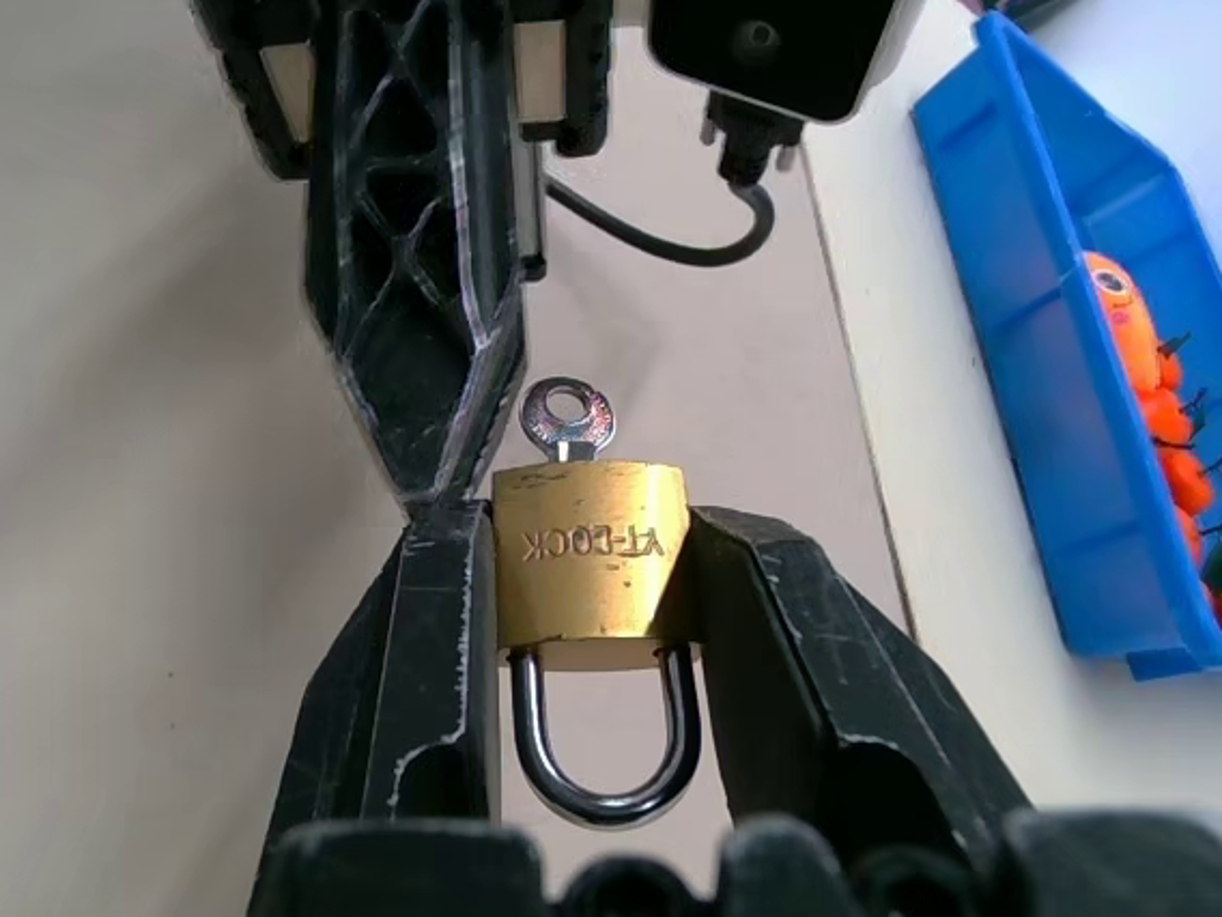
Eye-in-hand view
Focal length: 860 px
To fit around the key, the fingers should spread 13mm.
In the real scene, the key and the brass padlock are separated by 24mm, point to point.
The key sits 118mm from the camera.
The brass padlock has a depth from the camera of 100mm.
